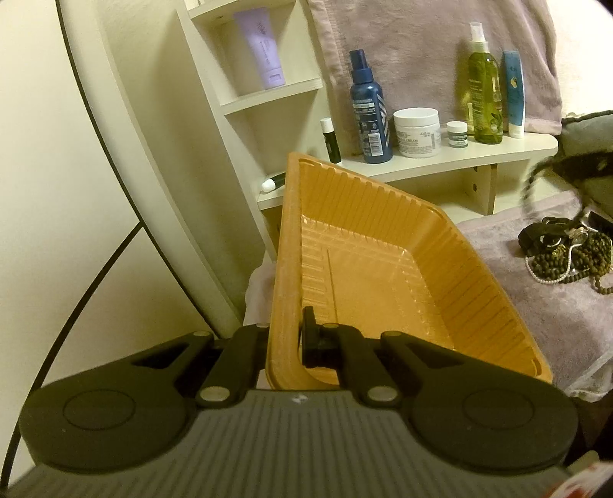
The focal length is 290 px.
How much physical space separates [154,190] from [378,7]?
1.366 feet

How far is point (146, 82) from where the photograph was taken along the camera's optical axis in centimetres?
32.9

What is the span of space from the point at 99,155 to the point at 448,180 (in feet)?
1.79

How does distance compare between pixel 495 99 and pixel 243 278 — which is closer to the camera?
pixel 495 99

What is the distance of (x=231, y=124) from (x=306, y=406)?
0.32m

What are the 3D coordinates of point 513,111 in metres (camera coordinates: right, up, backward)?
(0.321, 0.199, -0.304)

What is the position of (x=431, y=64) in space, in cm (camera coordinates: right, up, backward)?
(18.0, 24.4, -30.1)

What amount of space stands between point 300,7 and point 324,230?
0.30 meters

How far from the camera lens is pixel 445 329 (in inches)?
9.53

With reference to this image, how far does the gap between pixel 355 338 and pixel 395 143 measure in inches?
13.67

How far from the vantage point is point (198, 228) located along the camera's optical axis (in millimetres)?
483

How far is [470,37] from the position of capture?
0.874 feet

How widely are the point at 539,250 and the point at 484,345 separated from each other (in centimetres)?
16.3

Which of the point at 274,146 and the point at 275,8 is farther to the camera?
the point at 274,146

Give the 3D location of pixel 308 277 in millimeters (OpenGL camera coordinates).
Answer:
(7, -29, -233)

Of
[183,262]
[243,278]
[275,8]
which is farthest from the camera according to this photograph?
[243,278]

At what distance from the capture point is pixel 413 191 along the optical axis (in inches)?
16.71

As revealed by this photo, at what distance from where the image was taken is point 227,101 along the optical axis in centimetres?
30.3

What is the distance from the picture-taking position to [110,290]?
326 millimetres

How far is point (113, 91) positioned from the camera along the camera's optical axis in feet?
0.98

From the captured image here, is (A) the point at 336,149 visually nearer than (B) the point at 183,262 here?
Yes

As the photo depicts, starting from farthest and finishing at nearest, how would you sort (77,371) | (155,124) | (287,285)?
(155,124) → (77,371) → (287,285)

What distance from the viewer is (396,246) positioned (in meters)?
0.34
